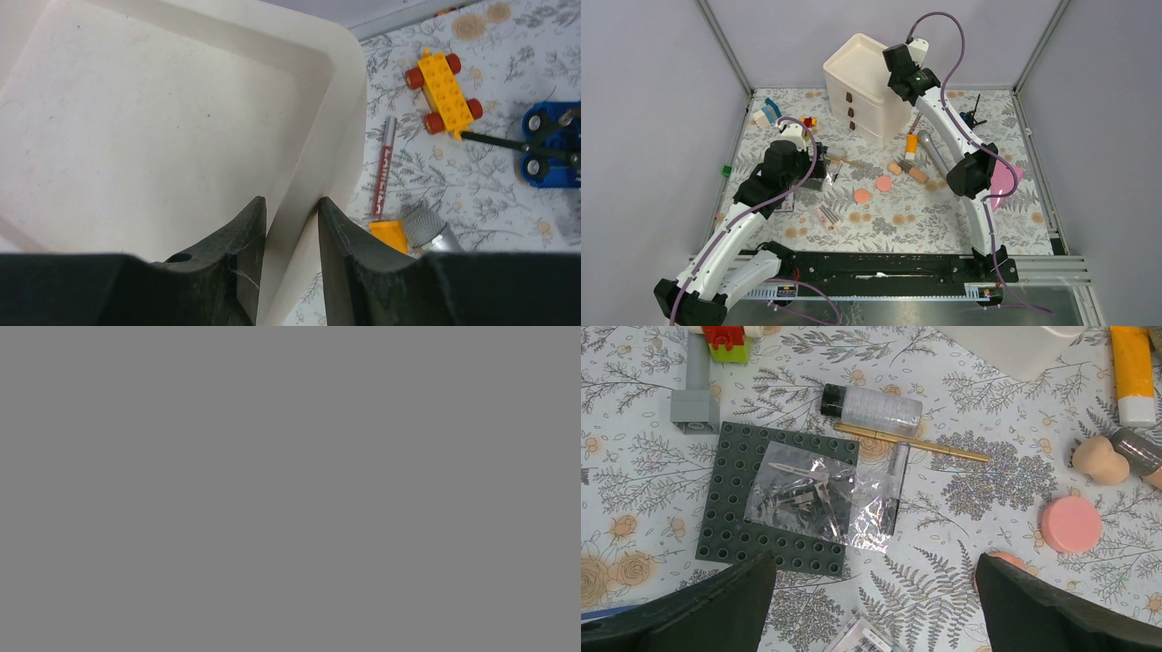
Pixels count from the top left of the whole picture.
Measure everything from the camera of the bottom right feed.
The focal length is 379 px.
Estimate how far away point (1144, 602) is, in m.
0.372
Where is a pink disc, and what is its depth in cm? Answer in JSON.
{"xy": [1071, 524], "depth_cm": 35.9}
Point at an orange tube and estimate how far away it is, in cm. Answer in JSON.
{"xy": [1133, 373], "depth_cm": 39.2}
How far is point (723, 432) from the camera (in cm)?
34.0
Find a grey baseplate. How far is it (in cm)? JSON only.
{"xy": [734, 522], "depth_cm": 32.7}
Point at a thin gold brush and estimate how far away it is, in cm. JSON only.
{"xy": [918, 443], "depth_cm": 36.8}
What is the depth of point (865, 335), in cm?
38.5
